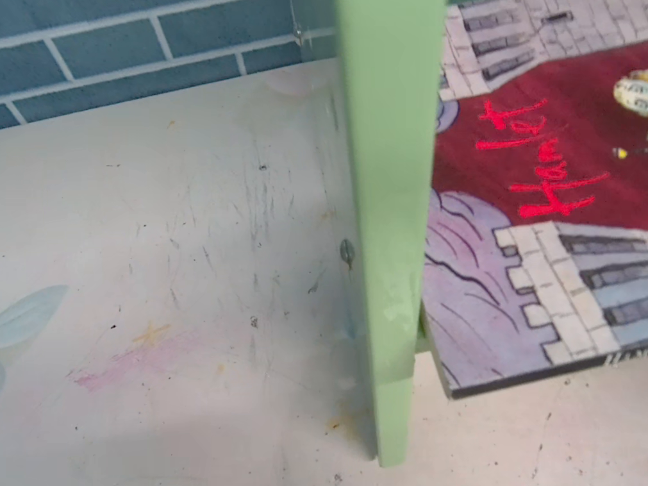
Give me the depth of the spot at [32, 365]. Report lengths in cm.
About 27.7 cm.

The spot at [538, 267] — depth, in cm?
About 9.6 cm.

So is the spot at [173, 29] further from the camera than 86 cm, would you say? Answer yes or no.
No.

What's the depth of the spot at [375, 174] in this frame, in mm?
About 69 mm.

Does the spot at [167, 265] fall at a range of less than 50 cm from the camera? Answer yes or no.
Yes.

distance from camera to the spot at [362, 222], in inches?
About 3.0 in.

